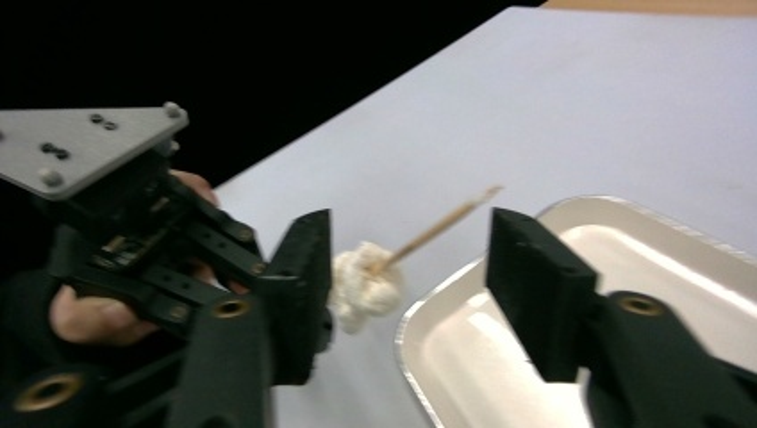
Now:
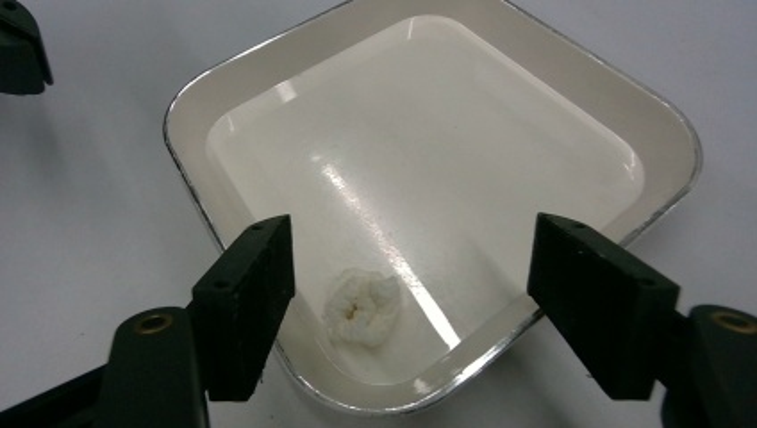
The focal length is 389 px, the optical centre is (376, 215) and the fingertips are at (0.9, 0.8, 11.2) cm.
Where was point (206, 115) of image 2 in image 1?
[421, 332]
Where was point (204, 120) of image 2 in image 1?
[420, 337]
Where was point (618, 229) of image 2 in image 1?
out of view
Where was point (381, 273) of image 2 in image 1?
out of view
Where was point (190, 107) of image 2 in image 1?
[411, 329]
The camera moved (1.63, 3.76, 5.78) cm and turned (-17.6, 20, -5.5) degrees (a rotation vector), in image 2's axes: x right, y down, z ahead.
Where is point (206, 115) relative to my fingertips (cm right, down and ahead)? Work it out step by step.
Match in image 1: (421, 332)
Lens distortion: small
Without the rotation = (421, 332) rotated by (17.6, -20, 5.5) degrees = (278, 207)
Shift in y = 207 - 115 = 92 px
Pixels from centre = 207 - 215 = -8 px
Depth = (focal length · move down - pixels from centre · move ahead) / shift = (389 · 3.76 - (-8) · 5.78) / 92 = (1462.64 - (-46.24)) / 92 = 1508.88 / 92 = 16.4 cm
Right of the camera = (x - centre x) · depth / focal length = (206 - 376) · 16.4 / 389 = -7.2 cm
Down from the camera = (y - centre y) · depth / focal length = (115 - 215) · 16.4 / 389 = -4.2 cm
From the fingertips = (right, down, depth) - fingertips = (-7.2, -4.2, 16.4) - (0.9, 0.8, 11.2) = (-8.1, -5.0, 5.2) cm
Between the fingers? no
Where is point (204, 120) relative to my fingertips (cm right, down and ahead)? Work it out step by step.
Match in image 1: (420, 337)
Lens distortion: small
Without the rotation = (420, 337) rotated by (17.6, -20, 5.5) degrees = (276, 211)
Shift in y = 211 - 120 = 91 px
Pixels from centre = 211 - 215 = -4 px
Depth = (focal length · move down - pixels from centre · move ahead) / shift = (389 · 3.76 - (-4) · 5.78) / 91 = (1462.64 - (-23.12)) / 91 = 1485.76 / 91 = 16.3 cm
Right of the camera = (x - centre x) · depth / focal length = (204 - 376) · 16.3 / 389 = -7.2 cm
Down from the camera = (y - centre y) · depth / focal length = (120 - 215) · 16.3 / 389 = -4.0 cm
From the fingertips = (right, down, depth) - fingertips = (-7.2, -4.0, 16.3) - (0.9, 0.8, 11.2) = (-8.1, -4.8, 5.1) cm
Between the fingers? no
